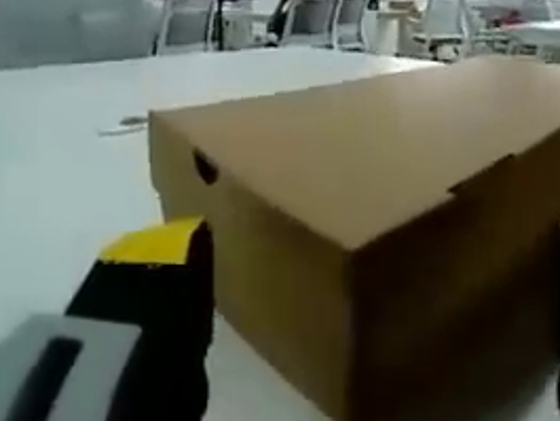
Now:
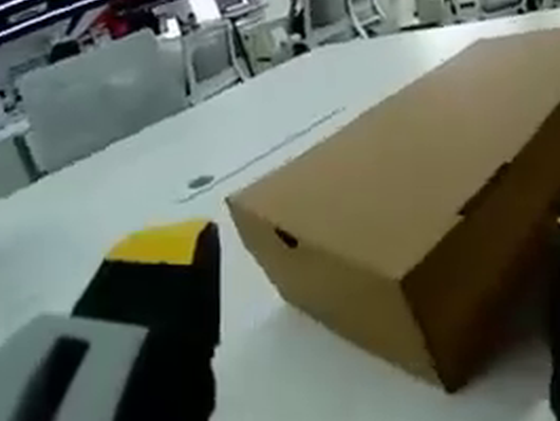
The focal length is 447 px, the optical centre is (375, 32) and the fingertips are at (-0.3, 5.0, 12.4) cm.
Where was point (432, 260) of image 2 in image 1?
[402, 239]
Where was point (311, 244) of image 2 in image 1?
[237, 180]
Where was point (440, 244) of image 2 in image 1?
[418, 220]
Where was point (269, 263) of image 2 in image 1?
[168, 190]
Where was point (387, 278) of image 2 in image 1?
[335, 245]
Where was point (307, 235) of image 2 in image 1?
[235, 169]
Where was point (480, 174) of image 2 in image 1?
[478, 160]
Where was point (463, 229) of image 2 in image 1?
[448, 215]
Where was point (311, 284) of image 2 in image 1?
[220, 249]
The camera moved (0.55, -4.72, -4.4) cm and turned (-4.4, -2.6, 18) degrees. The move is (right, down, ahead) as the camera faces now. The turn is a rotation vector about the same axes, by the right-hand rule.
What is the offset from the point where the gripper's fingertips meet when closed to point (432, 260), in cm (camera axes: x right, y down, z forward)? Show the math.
In image 1: (402, 239)
Lens distortion: too large to triangulate
Depth by eye ≈ 15.6 cm
Right of the camera ≈ 2.2 cm
Down from the camera ≈ 8.8 cm
Offset = (right, down, depth) - fingertips = (2.2, 8.8, 15.6) - (-0.3, 5.0, 12.4) = (2.5, 3.8, 3.2) cm
If I closed now, would that point be between the fingertips? no
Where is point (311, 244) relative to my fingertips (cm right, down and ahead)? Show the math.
In image 1: (237, 180)
Lens distortion: too large to triangulate
Depth by eye ≈ 18.6 cm
Right of the camera ≈ -2.9 cm
Down from the camera ≈ 9.6 cm
Offset = (right, down, depth) - fingertips = (-2.9, 9.6, 18.6) - (-0.3, 5.0, 12.4) = (-2.6, 4.6, 6.2) cm
If I closed now, would that point be between the fingertips? no
